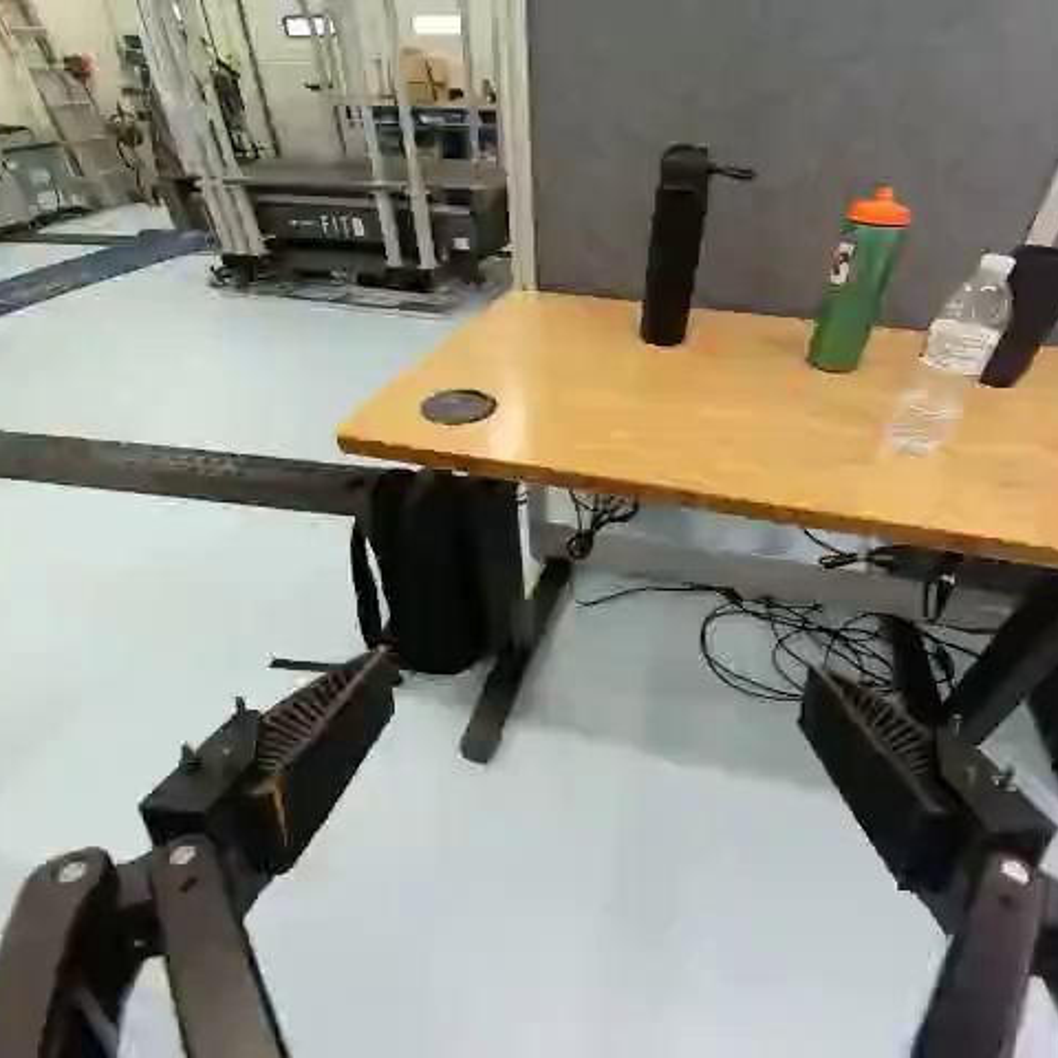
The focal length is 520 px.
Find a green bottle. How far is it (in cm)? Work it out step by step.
Position in the image: (871, 236)
Endpoints: (831, 270), (885, 288)
Span in the image = √((885 − 831)² + (288 − 270)²) = 57 px
True span ≈ 7.4 cm
Distance = focal length × true span / span in the image = 520 × 7.4 / 57 = 67.5 cm
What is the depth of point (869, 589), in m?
1.361
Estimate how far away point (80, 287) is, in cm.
330.3
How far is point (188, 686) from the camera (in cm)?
114.8
